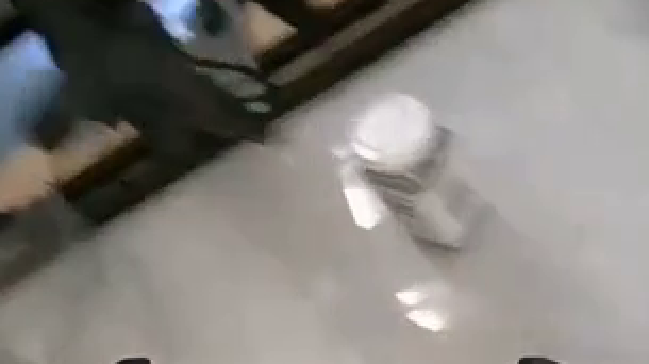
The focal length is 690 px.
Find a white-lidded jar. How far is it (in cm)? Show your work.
Position in the image: (398, 139)
Edge pixels: (383, 200), (450, 144)
Span in the image = √((450 − 383)² + (200 − 144)²) = 87 px
Real span ≈ 5.0 cm
Distance from the camera = focal length × real span ÷ span in the image = 690 × 5.0 ÷ 87 = 39.7 cm
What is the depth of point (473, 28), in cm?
53.1
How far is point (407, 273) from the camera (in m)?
0.464
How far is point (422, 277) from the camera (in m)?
0.458
